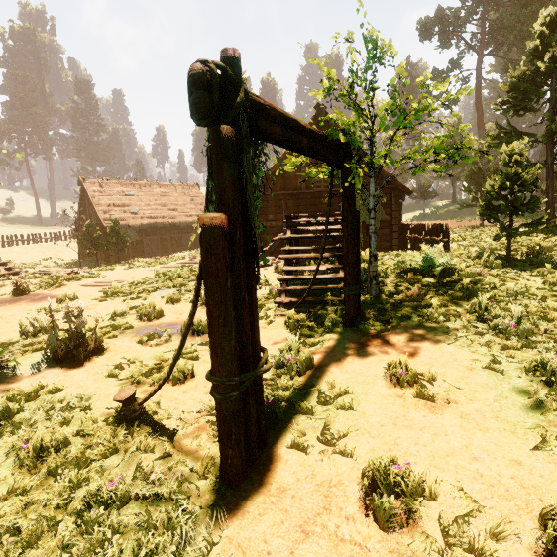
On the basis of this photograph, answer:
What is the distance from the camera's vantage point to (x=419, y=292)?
22.1 feet

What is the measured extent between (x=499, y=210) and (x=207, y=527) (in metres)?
10.8

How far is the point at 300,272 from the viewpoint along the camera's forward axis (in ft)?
33.9

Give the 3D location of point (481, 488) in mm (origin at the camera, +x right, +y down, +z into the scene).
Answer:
(1614, 1660, 2554)

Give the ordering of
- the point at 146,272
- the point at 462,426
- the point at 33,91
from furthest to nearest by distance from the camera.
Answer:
the point at 33,91, the point at 146,272, the point at 462,426

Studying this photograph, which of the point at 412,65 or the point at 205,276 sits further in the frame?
the point at 412,65

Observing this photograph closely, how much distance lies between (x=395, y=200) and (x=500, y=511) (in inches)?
634

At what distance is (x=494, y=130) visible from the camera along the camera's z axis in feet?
151

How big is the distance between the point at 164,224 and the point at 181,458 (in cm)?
3149

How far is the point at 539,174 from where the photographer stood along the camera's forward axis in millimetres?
32261

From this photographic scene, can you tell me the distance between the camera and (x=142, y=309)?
8220mm

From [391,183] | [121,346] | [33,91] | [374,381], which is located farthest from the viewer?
[33,91]

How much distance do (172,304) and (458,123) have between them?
48470 millimetres

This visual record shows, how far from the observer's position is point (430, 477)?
2.73m

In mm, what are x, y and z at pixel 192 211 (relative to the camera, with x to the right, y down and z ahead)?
(-9529, -7538, 35296)

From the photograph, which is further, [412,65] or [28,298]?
[412,65]

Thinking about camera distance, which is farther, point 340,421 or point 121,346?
point 121,346

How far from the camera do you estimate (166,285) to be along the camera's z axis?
434 inches

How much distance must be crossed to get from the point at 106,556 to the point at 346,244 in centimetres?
500

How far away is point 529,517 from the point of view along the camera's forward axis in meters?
2.33

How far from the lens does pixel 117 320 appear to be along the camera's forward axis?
315 inches

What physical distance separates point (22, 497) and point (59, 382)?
232 cm

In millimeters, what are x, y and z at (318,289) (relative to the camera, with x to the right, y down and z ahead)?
(974, 257, 7653)
